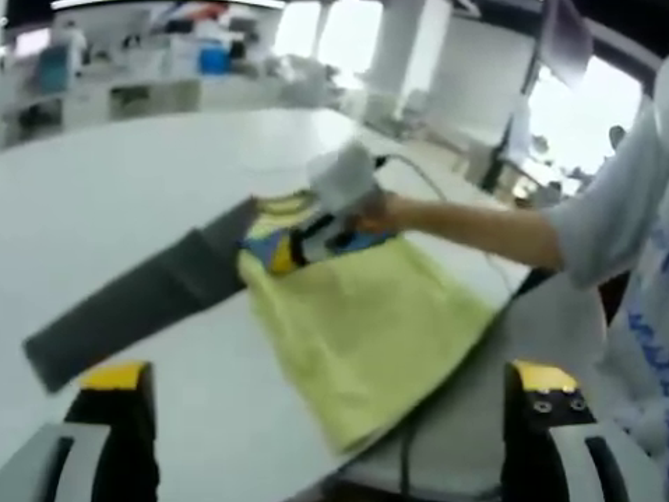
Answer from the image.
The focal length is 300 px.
Query: How do pixel (507,225) and pixel (483,126) compare, which is closer to the camera?
[a] pixel (507,225) [b] pixel (483,126)
Result: a
Query: How do pixel (159,351) and pixel (211,3) compare, which is closer to the camera?
[a] pixel (159,351) [b] pixel (211,3)
Result: a
Query: How do pixel (366,3) and pixel (347,122) compare, which is closer to the camera?
[a] pixel (347,122) [b] pixel (366,3)
Result: a
Query: Quick one: depth of pixel (257,351)?
[a] 0.08 meters [b] 0.16 meters [c] 0.31 meters [d] 0.04 meters
Result: c
Query: need distance pixel (366,3) to pixel (159,351)
[a] 1.27 meters [b] 12.43 meters [c] 2.72 meters [d] 5.82 meters
Result: d
